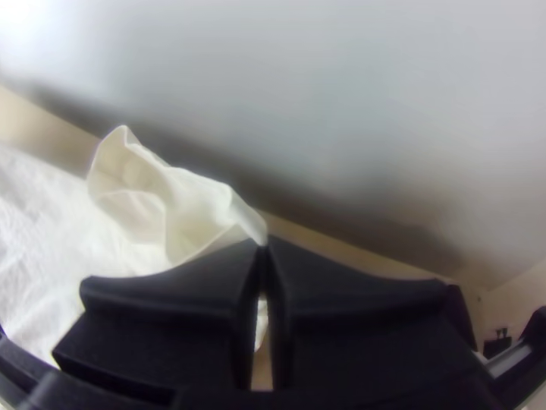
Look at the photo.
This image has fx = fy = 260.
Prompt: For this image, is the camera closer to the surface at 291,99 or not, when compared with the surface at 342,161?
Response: Yes.

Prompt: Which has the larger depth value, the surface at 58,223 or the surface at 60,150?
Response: I'd go with the surface at 60,150.

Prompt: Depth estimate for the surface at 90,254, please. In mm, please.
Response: Depth: 223 mm.

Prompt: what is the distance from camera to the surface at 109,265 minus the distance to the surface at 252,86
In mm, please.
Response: Roughly -85 mm.

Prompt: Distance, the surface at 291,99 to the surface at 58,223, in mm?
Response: Just about 326 mm.

